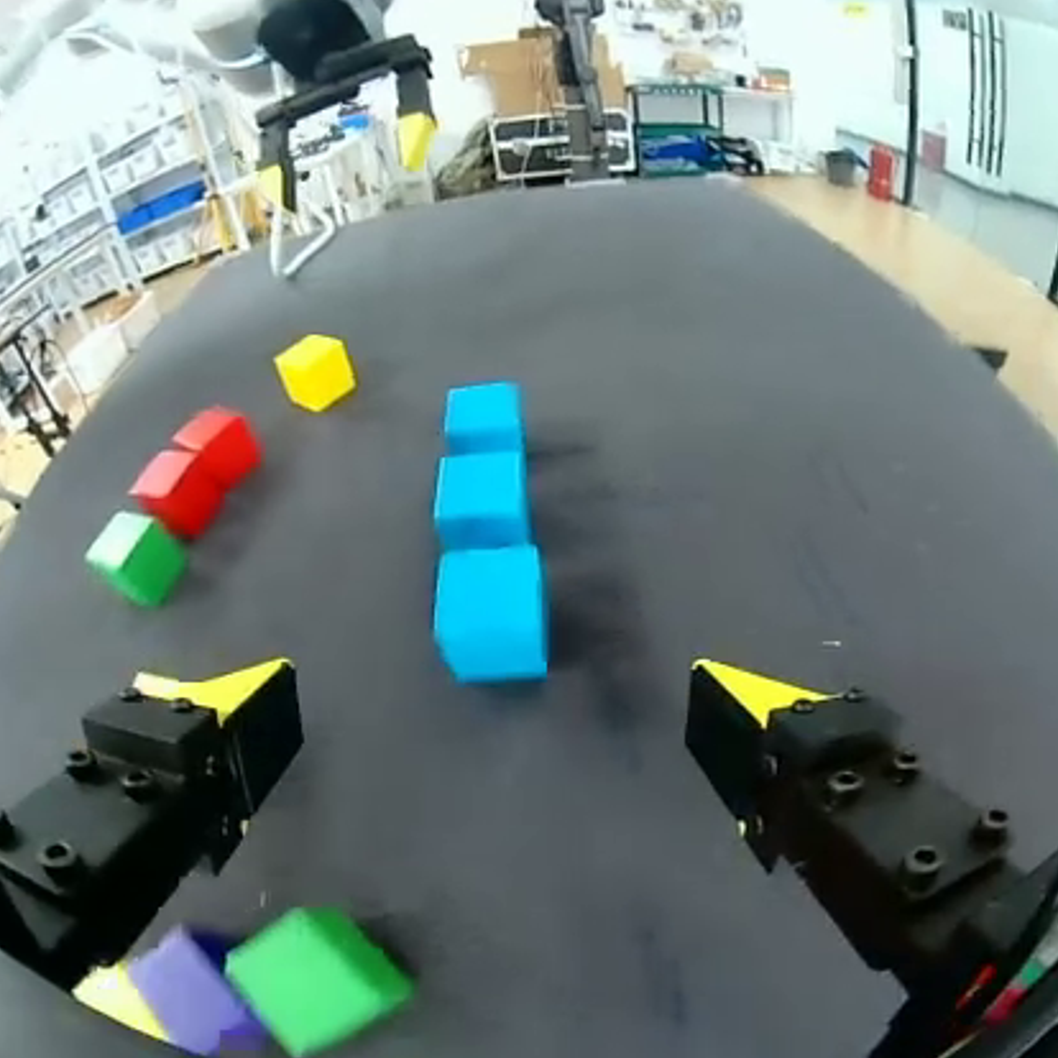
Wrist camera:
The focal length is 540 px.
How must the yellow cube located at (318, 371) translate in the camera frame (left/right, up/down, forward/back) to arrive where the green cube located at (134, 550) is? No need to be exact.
5 centimetres left; 9 centimetres down; 9 centimetres back
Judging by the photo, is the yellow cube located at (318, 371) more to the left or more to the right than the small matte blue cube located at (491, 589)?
left
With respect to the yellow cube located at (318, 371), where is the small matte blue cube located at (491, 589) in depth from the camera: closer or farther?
closer
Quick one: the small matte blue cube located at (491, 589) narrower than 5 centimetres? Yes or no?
yes
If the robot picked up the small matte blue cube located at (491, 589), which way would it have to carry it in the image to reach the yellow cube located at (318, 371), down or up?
up
